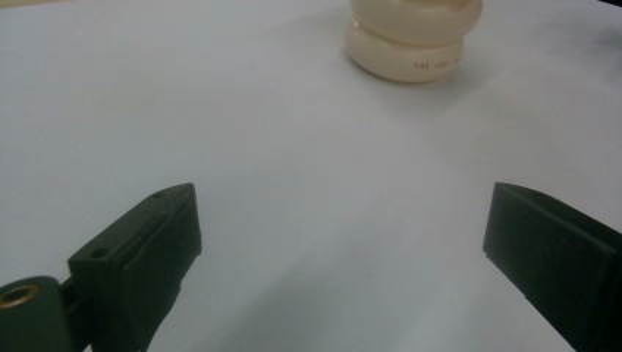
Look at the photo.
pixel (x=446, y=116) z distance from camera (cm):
24.0
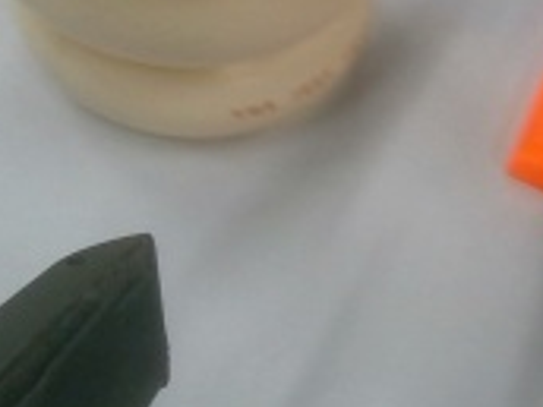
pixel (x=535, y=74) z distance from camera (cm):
22.5
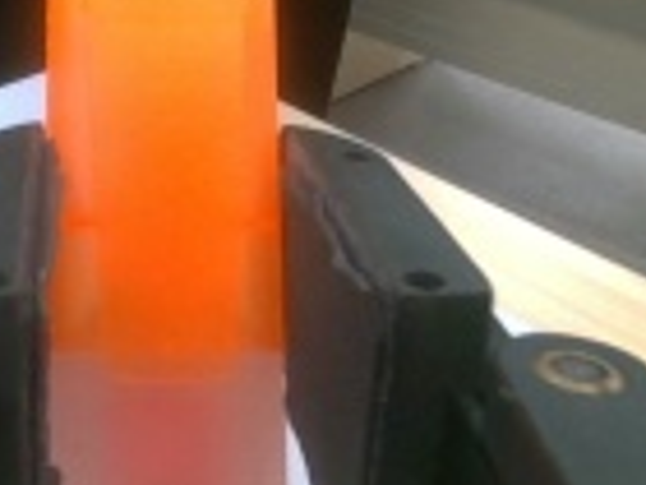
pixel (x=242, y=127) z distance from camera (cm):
8.7
